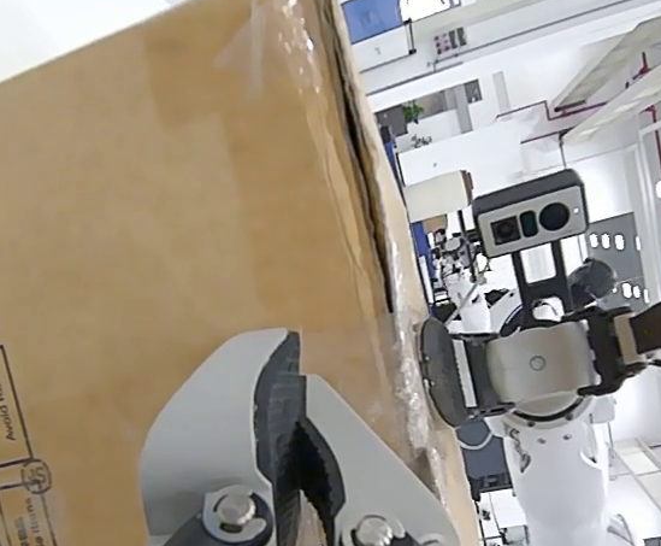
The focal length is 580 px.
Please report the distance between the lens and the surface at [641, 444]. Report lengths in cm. It's about 853.8 cm away.
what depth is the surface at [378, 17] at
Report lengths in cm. About 706.1 cm from the camera.
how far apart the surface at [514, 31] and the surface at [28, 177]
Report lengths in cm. Roughly 781.1 cm.
